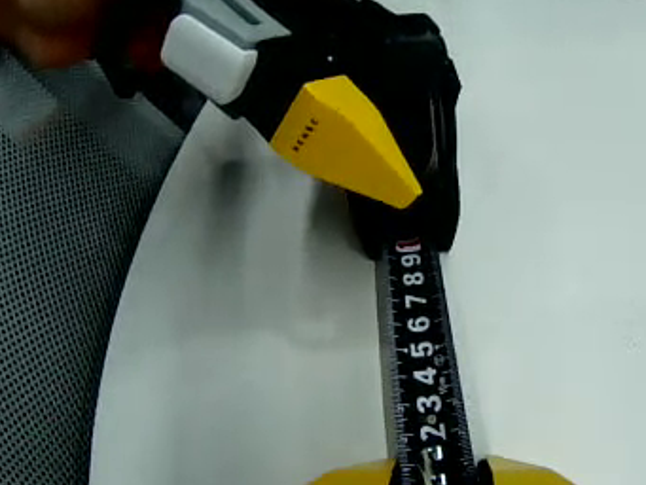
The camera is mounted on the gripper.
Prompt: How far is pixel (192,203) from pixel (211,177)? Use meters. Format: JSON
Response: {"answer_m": 0.022}

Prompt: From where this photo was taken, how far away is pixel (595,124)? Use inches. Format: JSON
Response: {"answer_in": 7.7}

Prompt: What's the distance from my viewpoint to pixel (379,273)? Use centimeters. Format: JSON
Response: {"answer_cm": 16.3}

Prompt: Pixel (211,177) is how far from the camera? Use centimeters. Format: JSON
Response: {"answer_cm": 24.5}

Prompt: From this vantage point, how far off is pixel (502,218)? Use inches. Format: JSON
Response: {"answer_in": 6.7}

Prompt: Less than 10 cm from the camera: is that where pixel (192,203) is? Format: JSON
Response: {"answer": false}

